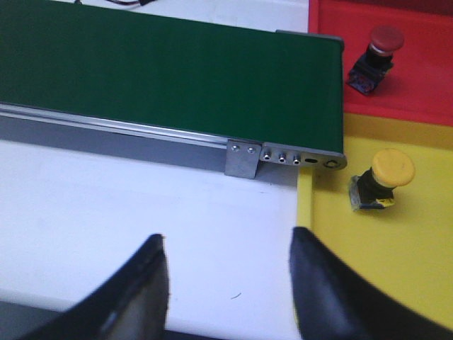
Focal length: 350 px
Of the yellow tray at 398,246 and the red tray at 415,92, the manipulator's fingertips sit nearer to the yellow tray.
From the look of it, the yellow button at 393,169 is 0.312 m from the camera.
The red button at 387,38 lies roughly 0.367 m from the fingertips.
The left/right gap between the gripper fingers and the yellow button at 393,169 measures 0.146 m right.
